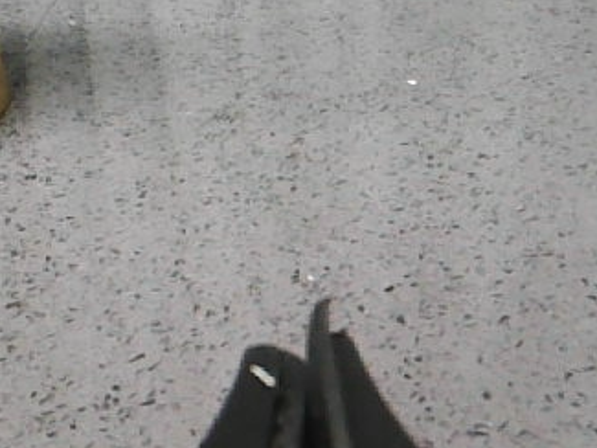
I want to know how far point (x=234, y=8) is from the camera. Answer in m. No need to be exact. 0.37
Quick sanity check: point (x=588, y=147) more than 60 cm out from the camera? no
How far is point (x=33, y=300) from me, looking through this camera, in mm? 226
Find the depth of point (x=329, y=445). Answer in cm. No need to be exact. 9
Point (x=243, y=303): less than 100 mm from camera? no
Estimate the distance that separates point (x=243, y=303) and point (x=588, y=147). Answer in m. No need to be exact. 0.12
